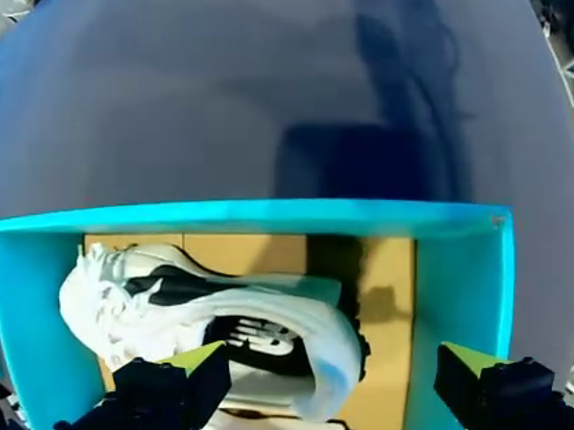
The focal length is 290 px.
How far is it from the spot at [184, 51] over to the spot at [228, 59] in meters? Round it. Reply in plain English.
The estimated distance from the spot at [228, 59] to the spot at [184, 51] is 0.07 m.
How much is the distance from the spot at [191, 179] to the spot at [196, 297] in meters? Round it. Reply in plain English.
The distance of the spot at [191, 179] from the spot at [196, 297] is about 0.13 m.
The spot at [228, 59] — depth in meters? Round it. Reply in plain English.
The spot at [228, 59] sits 0.28 m from the camera.
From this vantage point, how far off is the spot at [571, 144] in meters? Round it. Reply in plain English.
The spot at [571, 144] lies at roughly 0.22 m from the camera.
